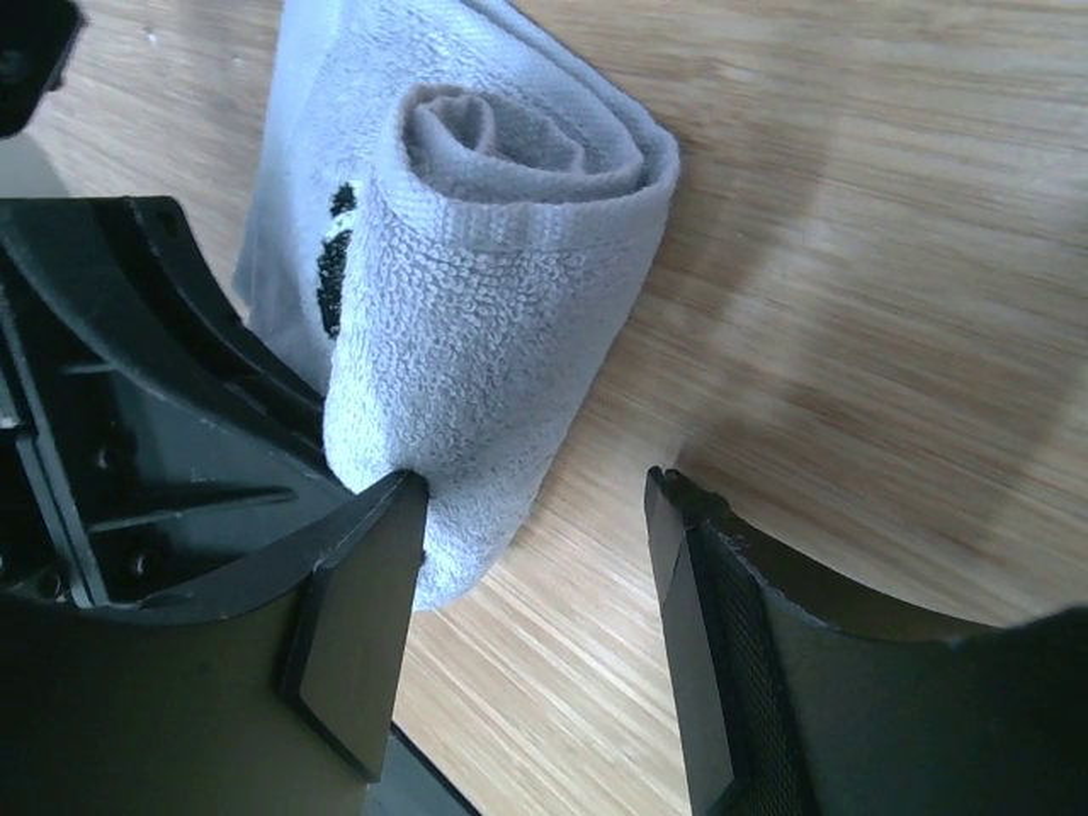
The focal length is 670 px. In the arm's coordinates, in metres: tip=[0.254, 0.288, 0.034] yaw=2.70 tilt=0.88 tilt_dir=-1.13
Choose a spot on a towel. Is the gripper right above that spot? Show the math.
Towel: at (454, 228)
Where the gripper would land: (595, 457)
Gap right in the image ≈ 0.004 m
Gap up in the image ≈ 0.058 m
Image right, in the arm's axes = (cos(yaw), sin(yaw)) = (cos(2.70), sin(2.70)) = (-0.904, 0.427)
Image up, in the arm's axes = (-sin(yaw), cos(yaw)) = (-0.427, -0.904)
Move = gap right × image right + gap up × image up = 0.004 × (-0.904, 0.427) + 0.058 × (-0.427, -0.904) = (-0.028, -0.051) m
Goal = tip + move = (0.254, 0.288) + (-0.028, -0.051) = (0.226, 0.237) m
Length of the move = √((-0.028)² + (-0.051)²) = 0.058 m
Lined up (within 0.02 m)? 0.058 ≥ 0.02, so no
